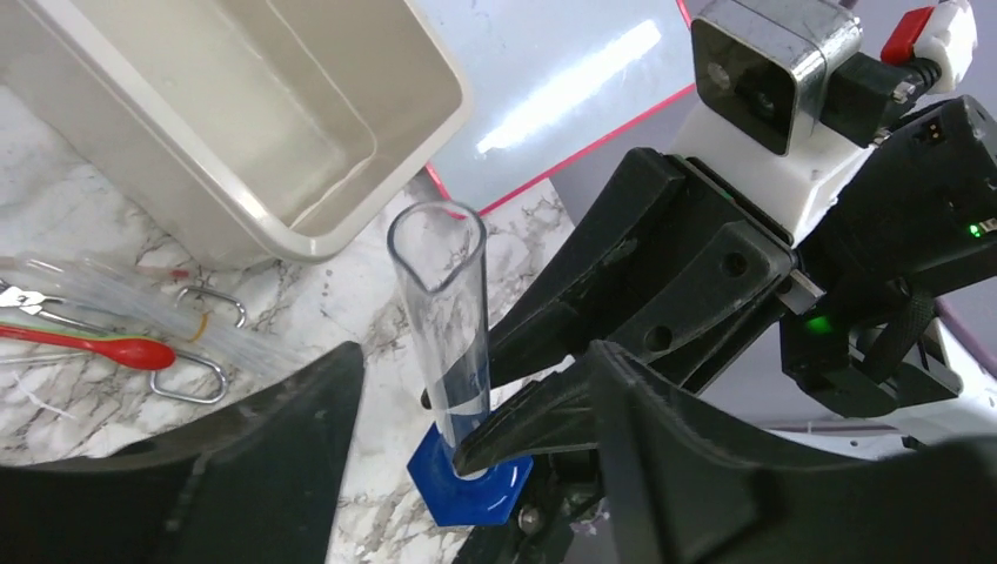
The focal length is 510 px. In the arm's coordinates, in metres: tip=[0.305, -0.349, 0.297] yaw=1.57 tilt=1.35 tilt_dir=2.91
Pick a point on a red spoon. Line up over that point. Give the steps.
Red spoon: at (140, 353)
Spot straight below the gripper: (476, 352)
Error right in the picture ~ -0.035 m
Error up in the picture ~ 0.040 m
Picture right, in the arm's axes = (cos(yaw), sin(yaw)) = (cos(1.57), sin(1.57)) = (0.001, 1.000)
Picture up, in the arm's axes = (-sin(yaw), cos(yaw)) = (-1.000, 0.001)
Move = error right * picture right + error up * picture up = -0.035 * (0.001, 1.000) + 0.040 * (-1.000, 0.001) = (-0.040, -0.035) m
Target = tip + move = (0.305, -0.349) + (-0.040, -0.035) = (0.265, -0.384) m
Distance to move = sqrt((-0.040)**2 + (-0.035)**2) = 0.053 m
Already lined up (within 0.02 m)? 0.053 >= 0.02, so no
